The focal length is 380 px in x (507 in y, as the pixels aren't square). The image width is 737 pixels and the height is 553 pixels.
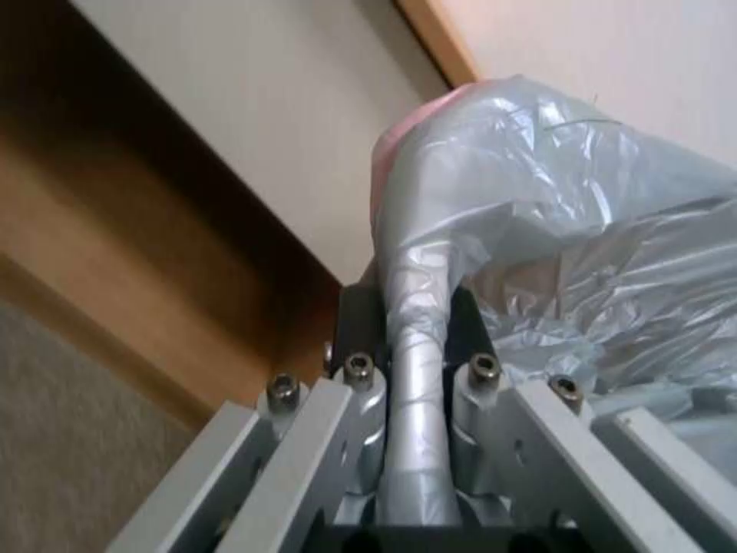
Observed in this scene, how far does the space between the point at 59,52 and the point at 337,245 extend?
0.41m

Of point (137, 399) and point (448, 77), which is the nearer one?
point (448, 77)

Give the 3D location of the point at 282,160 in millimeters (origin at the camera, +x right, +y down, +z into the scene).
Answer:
(-61, -61, 264)

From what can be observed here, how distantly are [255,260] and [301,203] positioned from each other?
309 millimetres

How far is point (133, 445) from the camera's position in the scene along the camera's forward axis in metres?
0.40

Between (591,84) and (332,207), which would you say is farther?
(591,84)

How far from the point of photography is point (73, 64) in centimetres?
46.7

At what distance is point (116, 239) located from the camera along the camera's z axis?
41.2cm

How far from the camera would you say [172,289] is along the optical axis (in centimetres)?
43.9

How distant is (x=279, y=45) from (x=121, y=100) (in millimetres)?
416

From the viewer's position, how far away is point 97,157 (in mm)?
446

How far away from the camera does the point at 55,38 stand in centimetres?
41.4

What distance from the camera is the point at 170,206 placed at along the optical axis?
0.49m

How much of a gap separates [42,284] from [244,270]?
0.23 meters

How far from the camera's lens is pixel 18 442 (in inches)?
13.28

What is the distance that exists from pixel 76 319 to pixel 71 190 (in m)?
0.12

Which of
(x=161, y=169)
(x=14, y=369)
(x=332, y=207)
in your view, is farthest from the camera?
(x=161, y=169)

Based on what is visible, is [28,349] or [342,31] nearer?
[342,31]

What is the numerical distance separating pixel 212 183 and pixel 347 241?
1.202 feet

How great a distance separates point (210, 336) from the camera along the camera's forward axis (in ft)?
1.47

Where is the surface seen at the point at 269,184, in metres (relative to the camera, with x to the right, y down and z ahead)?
(-0.073, -0.050, 0.274)

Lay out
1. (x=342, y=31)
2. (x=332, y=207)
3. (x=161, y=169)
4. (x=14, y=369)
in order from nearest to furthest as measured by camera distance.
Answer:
(x=342, y=31) < (x=332, y=207) < (x=14, y=369) < (x=161, y=169)

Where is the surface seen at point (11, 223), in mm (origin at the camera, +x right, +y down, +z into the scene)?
(-332, -35, 343)
